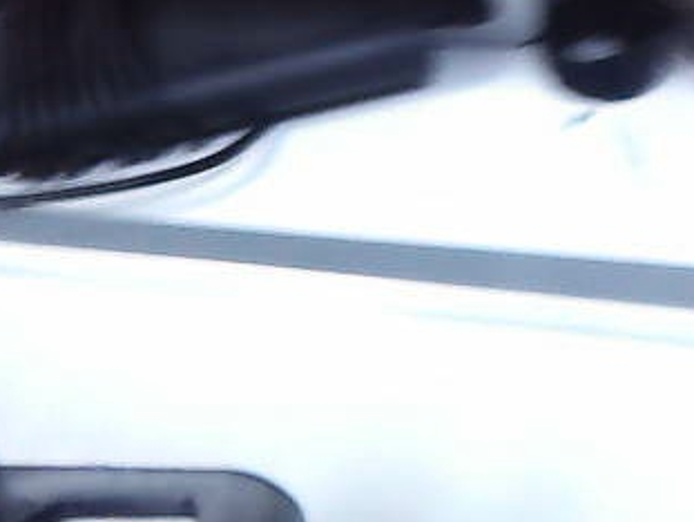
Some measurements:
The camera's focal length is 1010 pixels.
Depth reading at point [5, 407]?
[A] 6.4 cm
[B] 12.7 cm
[C] 25.2 cm
[D] 3.2 cm
[C]
From the camera's point of view, is point [690, 230] more than 20 cm away?
[A] No
[B] Yes
[B]
farther from camera: point [181, 130] or point [608, 320]?
[A] point [181, 130]
[B] point [608, 320]
[A]
From the camera, how far is point [311, 380]?
[A] 24.0 cm
[B] 13.8 cm
[A]
What distance separates point [420, 41] from the camera?
[A] 31.5 cm
[B] 3.1 cm
[C] 14.5 cm
[D] 6.7 cm
[A]
Tell me the distance from the viewpoint to point [675, 369].
[A] 22.2 cm
[B] 49.8 cm
[C] 33.3 cm
[A]
Any idea how far point [181, 130] is from point [690, 230]?
[A] 29.4 cm
[B] 15.6 cm
[B]
